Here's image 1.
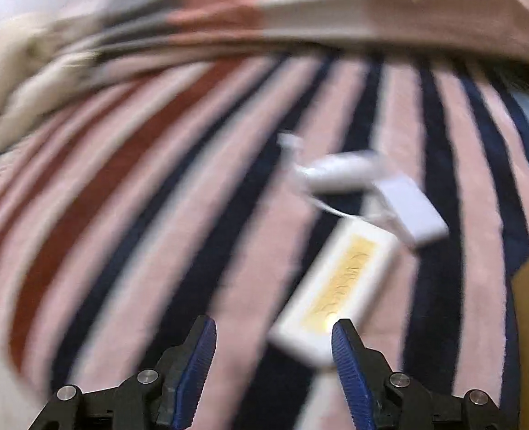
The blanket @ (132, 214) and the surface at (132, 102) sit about two hundred fifty millimetres from each other.
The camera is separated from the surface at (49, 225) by two hundred twenty-seven millimetres.
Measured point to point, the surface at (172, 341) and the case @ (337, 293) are ninety-five millimetres apart.
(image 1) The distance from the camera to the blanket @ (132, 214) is two hundred twelve millimetres.
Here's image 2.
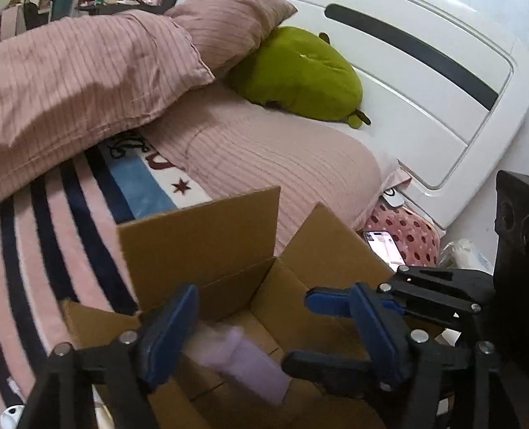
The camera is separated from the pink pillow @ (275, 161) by three hundred ninety-eight millimetres.
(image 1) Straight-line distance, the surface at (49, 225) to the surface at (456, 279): three hundred forty-five millimetres.
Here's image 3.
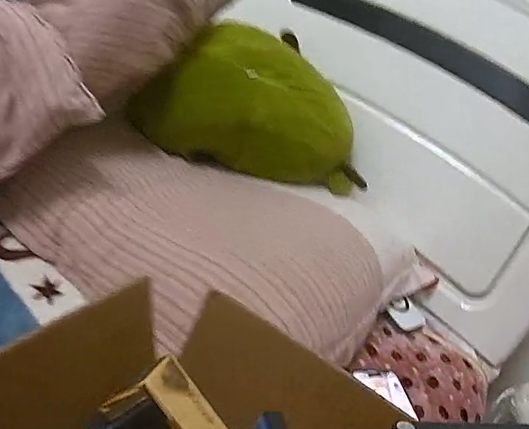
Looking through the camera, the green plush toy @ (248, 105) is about five hundred ninety-nine millimetres away.
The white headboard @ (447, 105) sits six hundred forty-two millimetres from the camera.
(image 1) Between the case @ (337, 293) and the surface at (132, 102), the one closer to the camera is the case @ (337, 293).
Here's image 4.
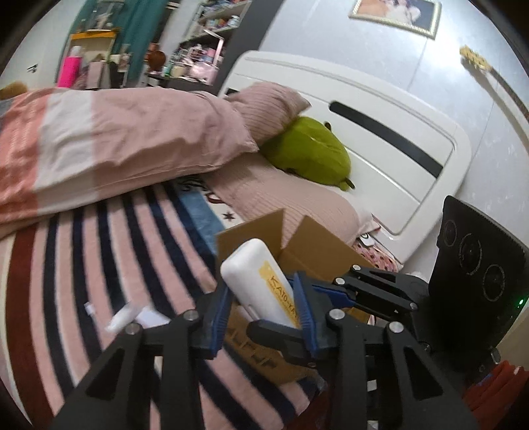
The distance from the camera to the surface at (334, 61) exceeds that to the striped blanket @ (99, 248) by four hundred eighty-six millimetres.
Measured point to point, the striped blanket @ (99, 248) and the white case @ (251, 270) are three hundred seventy-six millimetres apart.
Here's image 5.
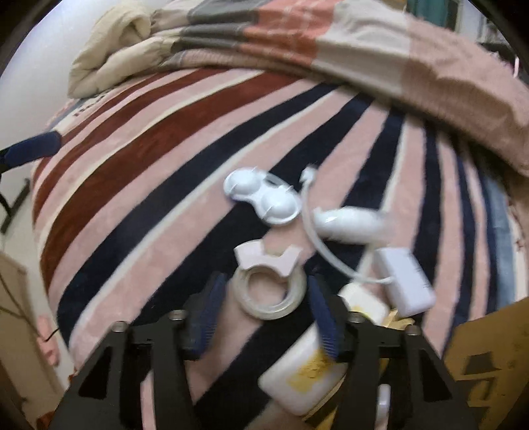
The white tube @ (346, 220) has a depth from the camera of one hundred thirty-one millimetres.
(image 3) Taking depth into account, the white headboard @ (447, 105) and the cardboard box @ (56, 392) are six hundred forty-nine millimetres apart.
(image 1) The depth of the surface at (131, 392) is sixty-two millimetres.
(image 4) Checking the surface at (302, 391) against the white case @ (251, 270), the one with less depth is the white case @ (251, 270).
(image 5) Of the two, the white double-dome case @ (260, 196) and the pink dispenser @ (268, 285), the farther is the white double-dome case.
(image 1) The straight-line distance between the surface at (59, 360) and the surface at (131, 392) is one hundred thirty-nine millimetres.
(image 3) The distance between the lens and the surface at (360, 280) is five hundred six millimetres.
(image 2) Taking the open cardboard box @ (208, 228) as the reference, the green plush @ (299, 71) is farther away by three hundred eighteen millimetres.
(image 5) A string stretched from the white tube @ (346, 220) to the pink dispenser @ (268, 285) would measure sixty-eight millimetres.
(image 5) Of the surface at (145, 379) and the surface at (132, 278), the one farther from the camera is the surface at (132, 278).
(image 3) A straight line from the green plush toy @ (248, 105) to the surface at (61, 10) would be two hundred seventy-one millimetres long.
